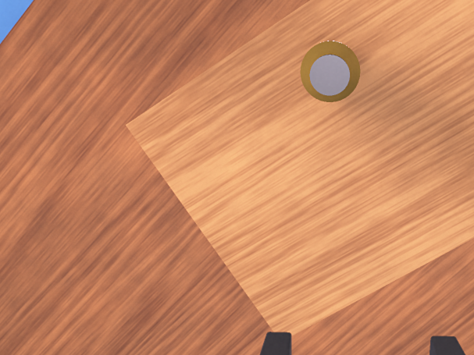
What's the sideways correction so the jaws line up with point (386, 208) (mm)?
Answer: 58 mm right or so.
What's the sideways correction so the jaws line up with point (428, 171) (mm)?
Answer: 100 mm right or so.
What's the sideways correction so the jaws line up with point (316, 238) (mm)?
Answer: 16 mm left or so.
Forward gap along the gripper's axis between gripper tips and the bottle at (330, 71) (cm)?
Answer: 28.9 cm forward.
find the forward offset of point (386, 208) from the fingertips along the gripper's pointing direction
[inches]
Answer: Roughly 16.7 in.
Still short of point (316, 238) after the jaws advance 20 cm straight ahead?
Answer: yes
